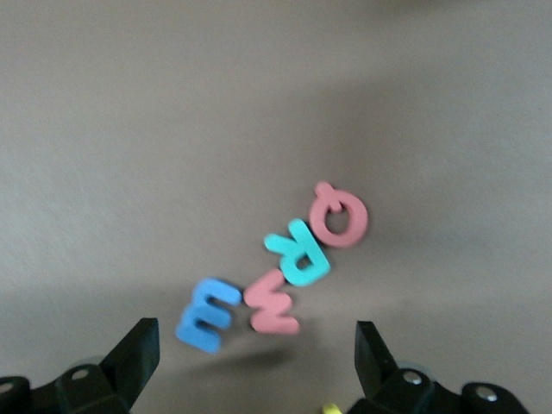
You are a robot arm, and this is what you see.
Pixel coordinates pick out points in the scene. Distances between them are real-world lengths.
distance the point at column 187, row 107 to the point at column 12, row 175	103 mm.
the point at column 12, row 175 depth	183 mm.
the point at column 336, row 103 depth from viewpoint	204 mm.
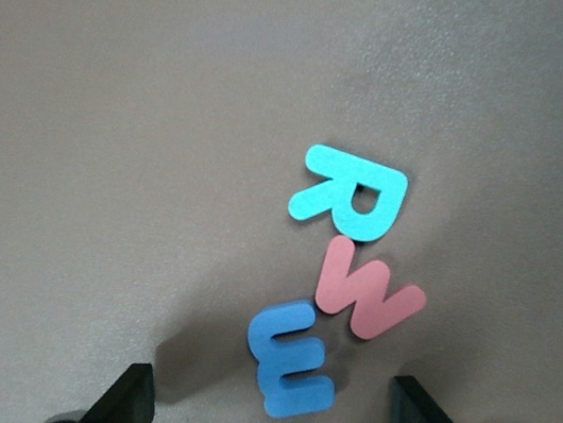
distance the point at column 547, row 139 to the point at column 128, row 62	147 mm.
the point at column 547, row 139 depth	129 mm.
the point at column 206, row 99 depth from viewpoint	149 mm.
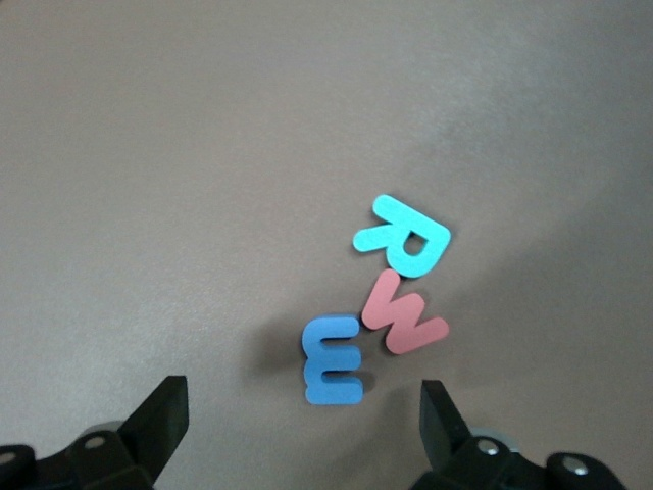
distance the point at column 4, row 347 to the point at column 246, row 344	121 mm.
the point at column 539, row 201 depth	161 mm.
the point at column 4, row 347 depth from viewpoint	190 mm.
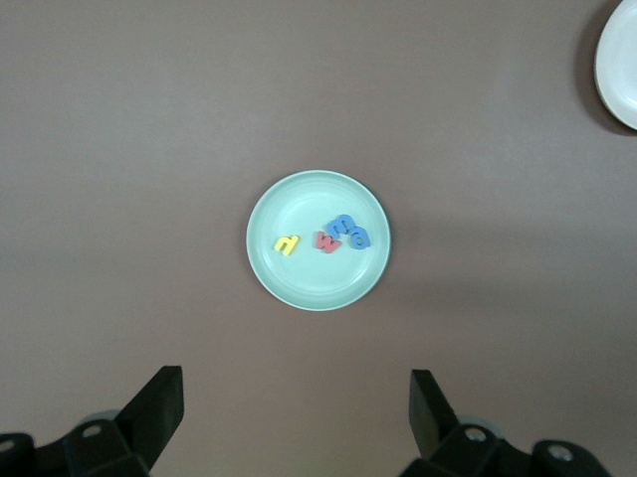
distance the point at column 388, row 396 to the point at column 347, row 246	250 mm.
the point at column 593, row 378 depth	605 mm.
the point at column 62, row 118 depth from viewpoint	534 mm.
